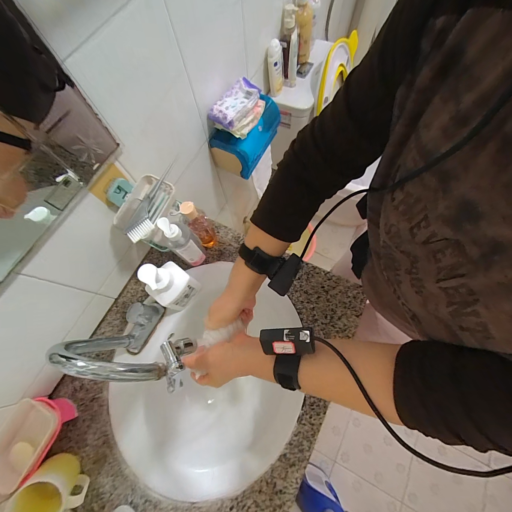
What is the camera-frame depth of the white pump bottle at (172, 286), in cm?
52.7
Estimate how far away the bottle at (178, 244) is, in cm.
55.2
